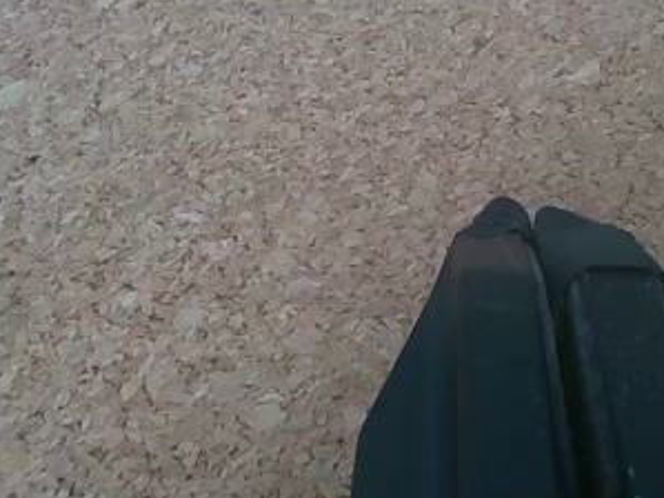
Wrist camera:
<question>the point at (3, 123) further than 28 cm from cam
(Y/N)</question>
<answer>N</answer>
<question>The point at (305, 374) or the point at (640, 421), which one's closer?</question>
<answer>point at (640, 421)</answer>
<question>Would the point at (647, 287) be more than 4 cm from the camera in this shot? (Y/N)</question>
<answer>Y</answer>
<question>What is the depth value of the point at (134, 23), in cm?</question>
<answer>14.0</answer>
<question>distance the point at (640, 421) and the point at (318, 147)
Measure in cm.</question>
<answer>6.7</answer>
<question>Checking: how far is the point at (3, 123) from the point at (305, 374), in cm?</question>
<answer>6.2</answer>
<question>What depth does the camera see the point at (43, 316) at, in cm?</question>
<answer>11.0</answer>
